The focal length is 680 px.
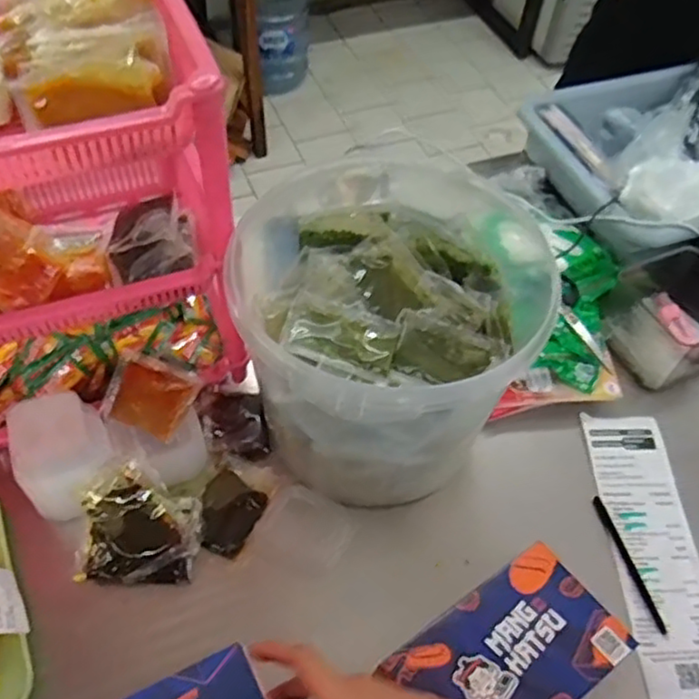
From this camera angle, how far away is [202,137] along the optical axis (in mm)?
486

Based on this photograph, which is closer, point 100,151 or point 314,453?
point 100,151

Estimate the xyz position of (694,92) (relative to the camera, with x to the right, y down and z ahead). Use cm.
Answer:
(47.2, -34.7, 97.5)

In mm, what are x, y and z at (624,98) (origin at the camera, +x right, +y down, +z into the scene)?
(385, -348, 1000)

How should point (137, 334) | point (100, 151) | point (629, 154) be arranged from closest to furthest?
1. point (100, 151)
2. point (137, 334)
3. point (629, 154)

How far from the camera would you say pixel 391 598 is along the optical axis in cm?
61.1

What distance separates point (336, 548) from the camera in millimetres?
625

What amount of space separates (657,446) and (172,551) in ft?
1.626

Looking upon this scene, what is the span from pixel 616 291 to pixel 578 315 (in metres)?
0.057

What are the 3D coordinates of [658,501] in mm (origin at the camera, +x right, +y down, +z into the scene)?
(305, 152, 661)

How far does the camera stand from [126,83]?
480mm

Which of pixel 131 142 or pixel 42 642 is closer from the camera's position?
pixel 131 142

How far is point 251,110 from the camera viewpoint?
2.325 metres

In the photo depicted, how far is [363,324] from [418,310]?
5.2 centimetres

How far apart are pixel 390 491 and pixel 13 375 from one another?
397 millimetres

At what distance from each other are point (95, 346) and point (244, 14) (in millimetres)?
1778

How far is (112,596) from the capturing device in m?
0.570

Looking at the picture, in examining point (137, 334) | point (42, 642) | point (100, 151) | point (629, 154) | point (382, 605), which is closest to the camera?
point (100, 151)

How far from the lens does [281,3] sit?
2.474 metres

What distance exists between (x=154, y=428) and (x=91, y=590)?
15.2 cm

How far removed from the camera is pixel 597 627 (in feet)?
1.723

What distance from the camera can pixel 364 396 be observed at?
45.3 cm

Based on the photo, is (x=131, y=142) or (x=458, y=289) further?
(x=458, y=289)
